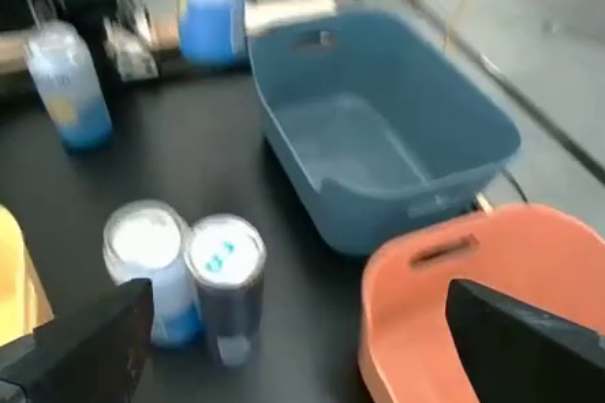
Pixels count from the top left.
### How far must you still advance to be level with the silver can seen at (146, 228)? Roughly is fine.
0.20 metres

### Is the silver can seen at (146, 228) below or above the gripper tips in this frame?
above

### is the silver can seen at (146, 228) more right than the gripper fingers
no

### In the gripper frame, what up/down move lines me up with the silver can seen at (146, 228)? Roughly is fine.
down 0.06 metres

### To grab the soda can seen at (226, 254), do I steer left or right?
left

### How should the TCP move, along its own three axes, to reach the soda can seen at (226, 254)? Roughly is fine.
left 0.03 metres, down 0.07 metres, forward 0.17 metres

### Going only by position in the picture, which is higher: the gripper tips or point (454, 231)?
point (454, 231)

